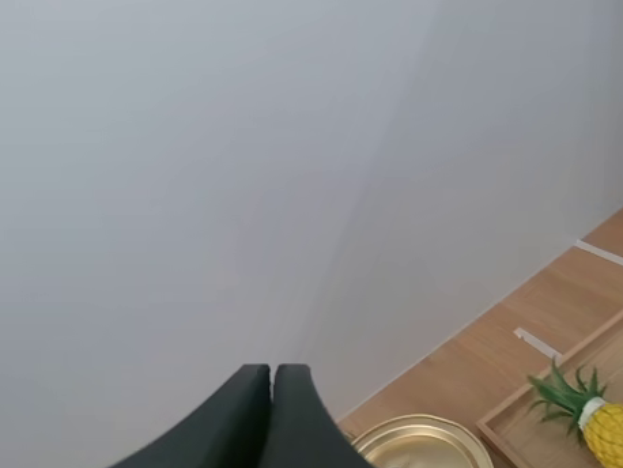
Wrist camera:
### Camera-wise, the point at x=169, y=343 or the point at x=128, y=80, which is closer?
The point at x=128, y=80

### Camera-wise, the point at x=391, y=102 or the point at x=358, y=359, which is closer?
The point at x=391, y=102

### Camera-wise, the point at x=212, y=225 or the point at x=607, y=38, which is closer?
The point at x=212, y=225

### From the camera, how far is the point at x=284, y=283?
About 58.9 centimetres

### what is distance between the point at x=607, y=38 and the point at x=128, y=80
About 56.1 centimetres

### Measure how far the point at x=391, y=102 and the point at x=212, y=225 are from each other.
About 22.7 centimetres

